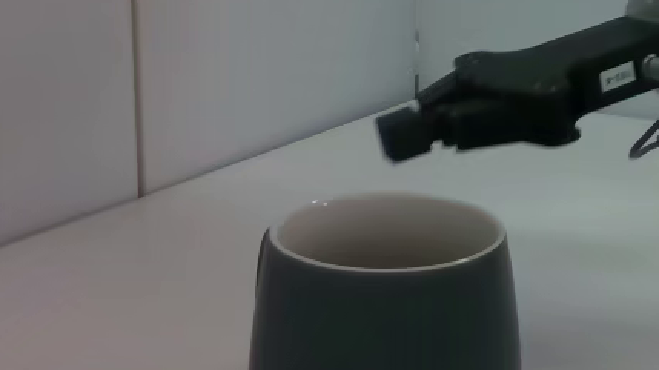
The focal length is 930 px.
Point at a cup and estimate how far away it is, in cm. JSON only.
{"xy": [386, 326], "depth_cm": 28.3}
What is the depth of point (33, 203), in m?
0.551
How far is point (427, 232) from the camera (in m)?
0.346
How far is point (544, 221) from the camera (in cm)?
59.3
